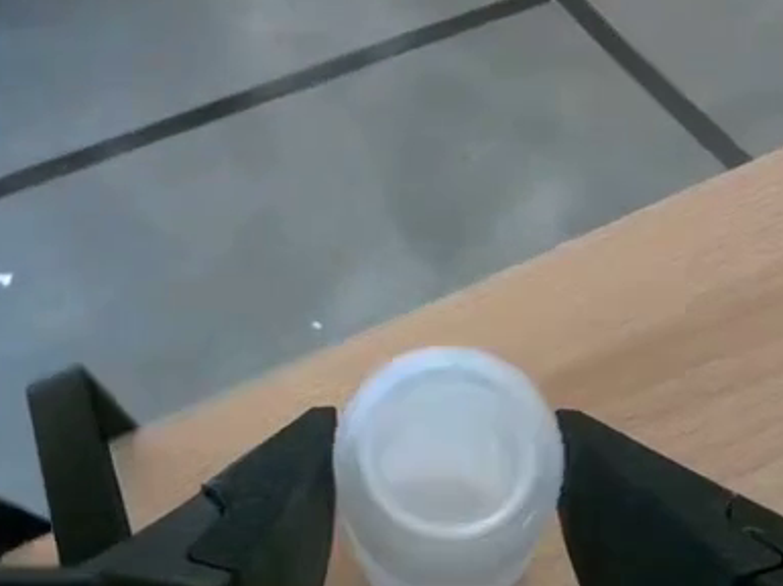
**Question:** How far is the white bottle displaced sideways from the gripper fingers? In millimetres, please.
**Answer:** 3 to the left

